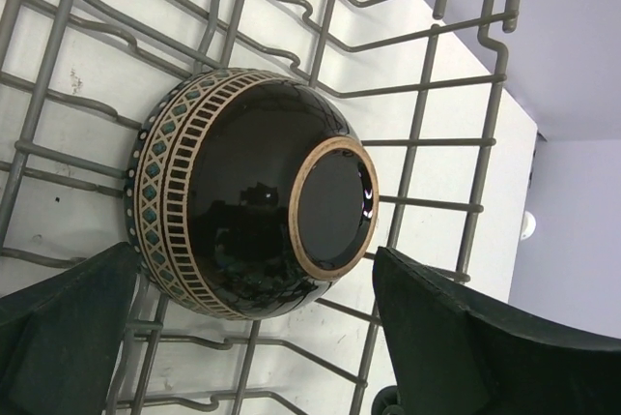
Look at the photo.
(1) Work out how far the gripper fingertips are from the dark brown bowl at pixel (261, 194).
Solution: 2.3 cm
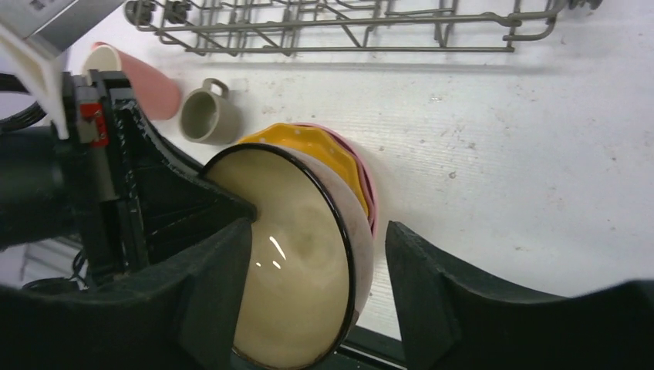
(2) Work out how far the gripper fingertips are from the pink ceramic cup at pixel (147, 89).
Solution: 39.9 cm
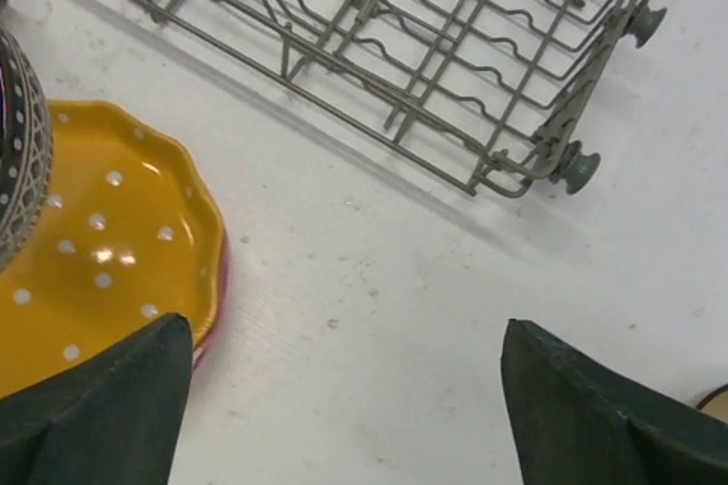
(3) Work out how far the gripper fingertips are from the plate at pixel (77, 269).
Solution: 25.4 cm
